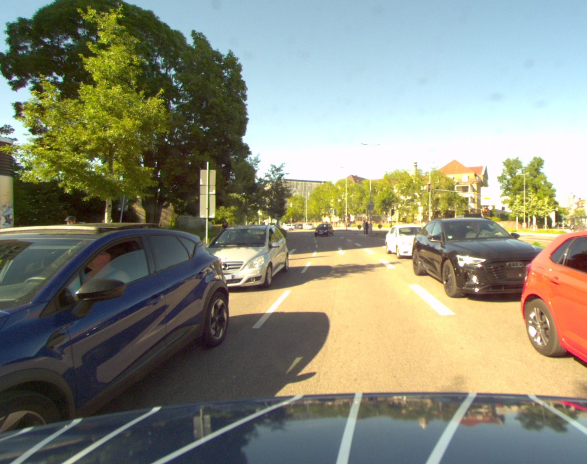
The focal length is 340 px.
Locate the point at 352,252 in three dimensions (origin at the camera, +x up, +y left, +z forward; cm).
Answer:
(-115, -343, 1876)

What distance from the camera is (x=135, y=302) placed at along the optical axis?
3.31 meters

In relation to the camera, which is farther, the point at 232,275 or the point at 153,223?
the point at 153,223

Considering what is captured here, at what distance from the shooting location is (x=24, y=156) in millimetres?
7203

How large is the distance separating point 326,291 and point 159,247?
204 inches

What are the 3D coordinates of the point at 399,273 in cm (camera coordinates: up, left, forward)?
(-136, -346, 1040)

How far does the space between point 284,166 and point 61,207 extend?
18.0 metres

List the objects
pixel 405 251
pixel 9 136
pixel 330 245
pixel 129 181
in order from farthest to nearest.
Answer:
1. pixel 330 245
2. pixel 9 136
3. pixel 405 251
4. pixel 129 181

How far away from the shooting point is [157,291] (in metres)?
3.66

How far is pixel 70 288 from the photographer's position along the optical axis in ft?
9.37

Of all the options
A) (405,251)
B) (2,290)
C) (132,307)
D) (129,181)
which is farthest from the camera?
(405,251)

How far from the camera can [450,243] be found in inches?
271

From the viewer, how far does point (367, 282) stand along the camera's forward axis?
936cm

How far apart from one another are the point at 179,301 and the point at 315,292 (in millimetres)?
4991

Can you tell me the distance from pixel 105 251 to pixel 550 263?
4.47m

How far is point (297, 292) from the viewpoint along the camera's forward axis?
856 cm

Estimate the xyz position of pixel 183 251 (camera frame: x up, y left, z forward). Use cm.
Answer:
(-24, 131, 456)

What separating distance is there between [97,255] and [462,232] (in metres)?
8.43

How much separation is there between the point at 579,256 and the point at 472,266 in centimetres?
279

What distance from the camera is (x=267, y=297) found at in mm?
8217

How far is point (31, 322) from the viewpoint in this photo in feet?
8.10

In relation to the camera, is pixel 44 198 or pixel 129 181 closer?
pixel 129 181

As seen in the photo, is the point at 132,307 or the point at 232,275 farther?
the point at 232,275
